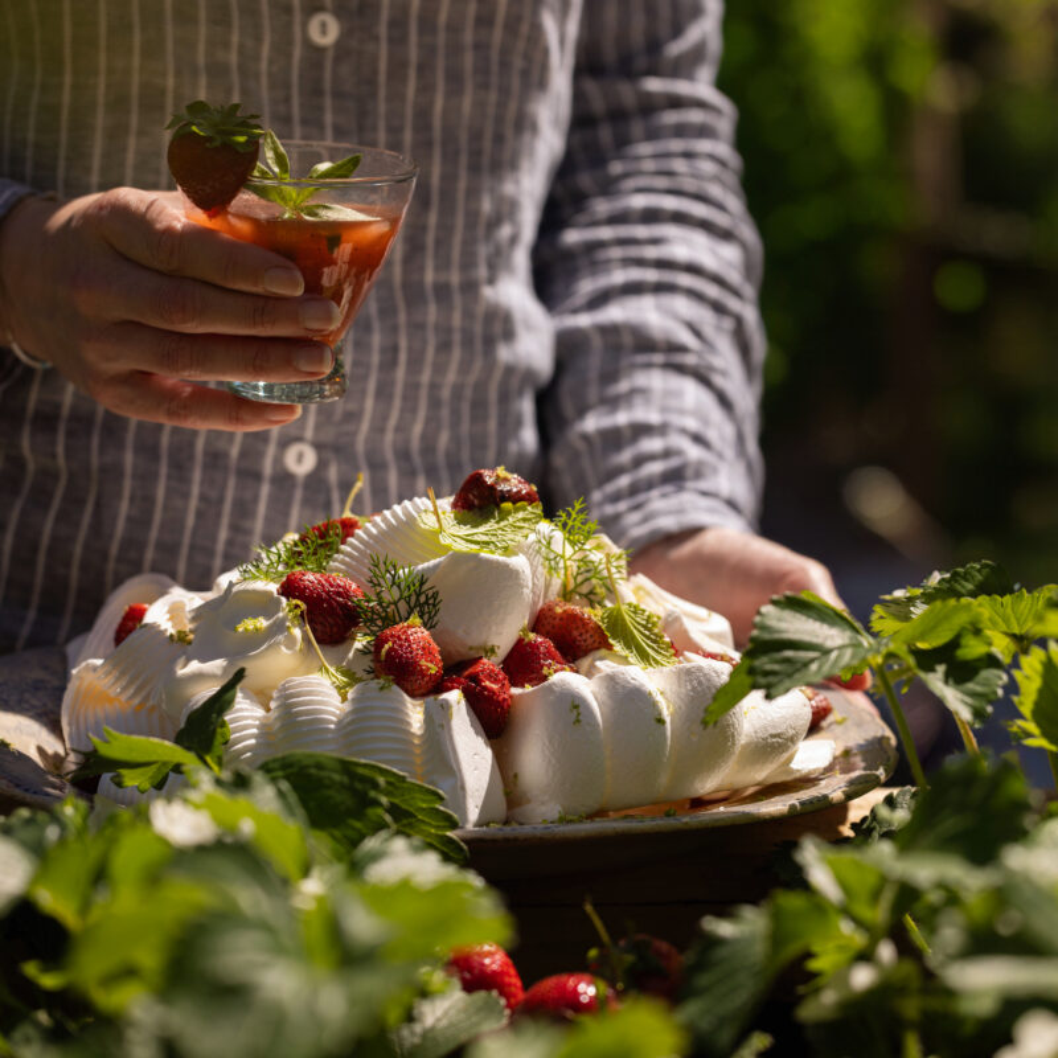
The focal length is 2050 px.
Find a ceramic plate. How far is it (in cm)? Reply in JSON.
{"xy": [742, 807], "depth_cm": 64.0}
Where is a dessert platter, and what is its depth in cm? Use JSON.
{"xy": [471, 673], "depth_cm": 68.4}
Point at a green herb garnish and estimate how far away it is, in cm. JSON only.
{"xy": [296, 183], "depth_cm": 73.6}
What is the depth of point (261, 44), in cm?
93.3
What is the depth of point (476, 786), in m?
0.647
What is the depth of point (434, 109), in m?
0.977
